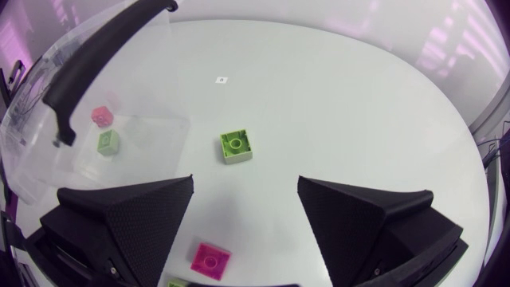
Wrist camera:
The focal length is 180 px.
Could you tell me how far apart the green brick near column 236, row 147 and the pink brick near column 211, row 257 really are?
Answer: 12.8 cm
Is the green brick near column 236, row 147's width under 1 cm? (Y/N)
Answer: N
